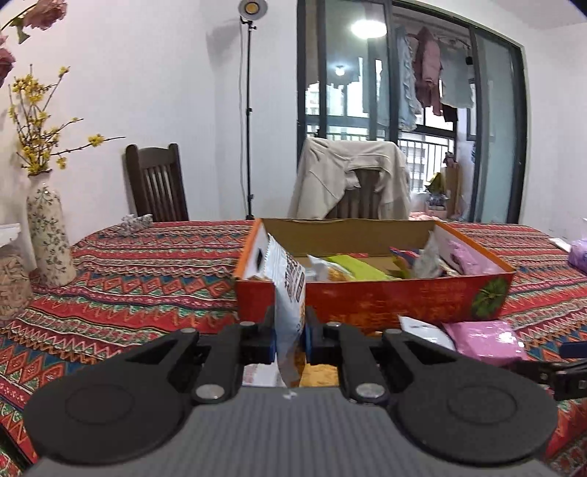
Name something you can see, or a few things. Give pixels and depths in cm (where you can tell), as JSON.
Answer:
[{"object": "beige jacket", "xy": [348, 172], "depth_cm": 120.3}, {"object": "flowered vase", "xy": [49, 238]}, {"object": "red cardboard box", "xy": [403, 301], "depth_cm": 25.4}]

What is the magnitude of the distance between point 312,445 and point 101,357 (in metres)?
0.278

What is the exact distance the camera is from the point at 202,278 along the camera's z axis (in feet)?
1.301

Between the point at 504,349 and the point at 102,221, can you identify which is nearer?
the point at 504,349

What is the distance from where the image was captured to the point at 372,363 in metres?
0.073

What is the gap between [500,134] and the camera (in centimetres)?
196.6

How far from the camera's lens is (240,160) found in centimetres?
186.2

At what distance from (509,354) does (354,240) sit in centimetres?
32.2

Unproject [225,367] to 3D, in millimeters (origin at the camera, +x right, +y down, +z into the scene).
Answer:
(-18, 34, 69)

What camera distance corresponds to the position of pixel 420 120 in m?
3.371

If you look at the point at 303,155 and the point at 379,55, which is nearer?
the point at 303,155

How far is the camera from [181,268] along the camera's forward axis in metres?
0.430

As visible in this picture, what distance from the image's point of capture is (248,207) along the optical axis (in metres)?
1.810

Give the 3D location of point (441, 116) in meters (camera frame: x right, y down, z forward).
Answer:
(2.148, -1.832, 3.174)

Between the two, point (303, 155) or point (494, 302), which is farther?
point (303, 155)

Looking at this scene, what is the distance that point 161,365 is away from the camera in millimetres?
66

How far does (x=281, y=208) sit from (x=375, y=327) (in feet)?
5.633

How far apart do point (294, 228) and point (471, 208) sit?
245.8 cm
